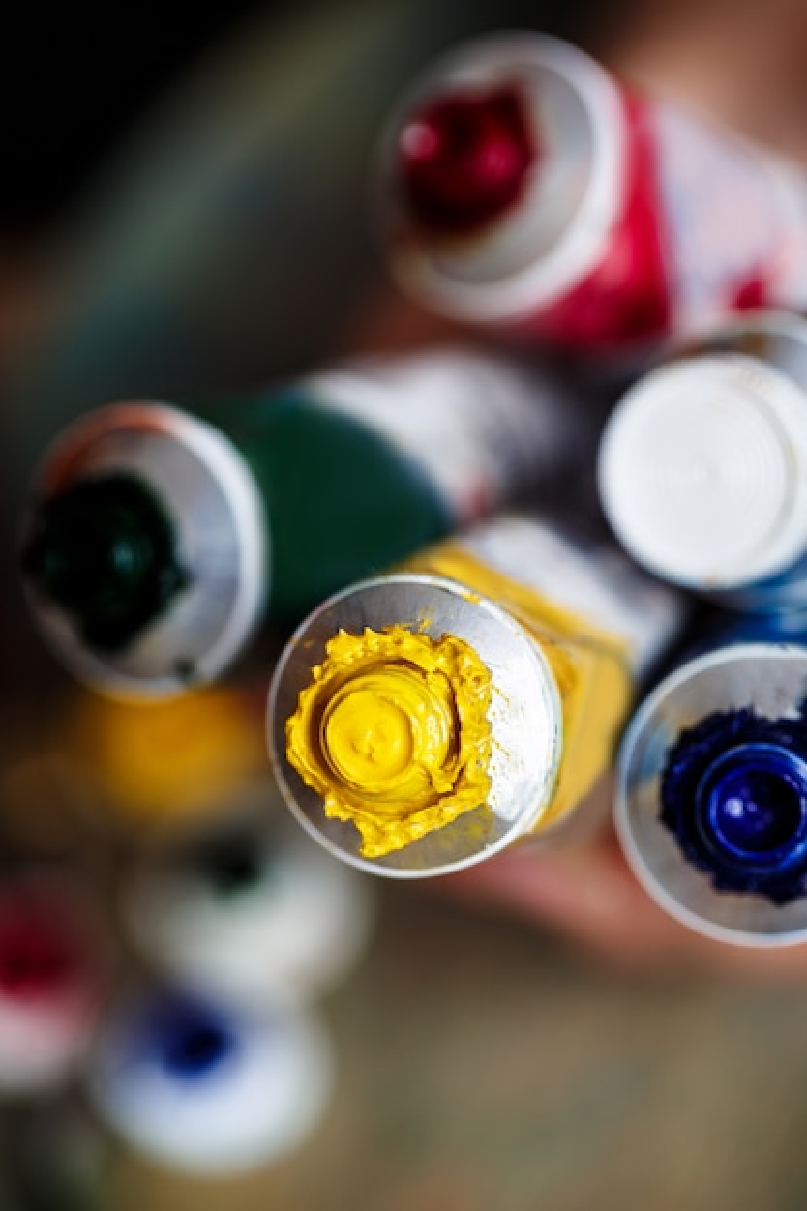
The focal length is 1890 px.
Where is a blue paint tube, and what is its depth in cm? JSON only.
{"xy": [209, 1082], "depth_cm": 25.2}
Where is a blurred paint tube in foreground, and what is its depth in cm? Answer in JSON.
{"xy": [269, 503], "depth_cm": 19.4}
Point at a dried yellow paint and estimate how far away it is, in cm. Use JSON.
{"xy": [395, 734], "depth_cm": 15.2}
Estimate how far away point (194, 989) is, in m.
0.270
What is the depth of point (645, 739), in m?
0.174
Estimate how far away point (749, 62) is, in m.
0.254
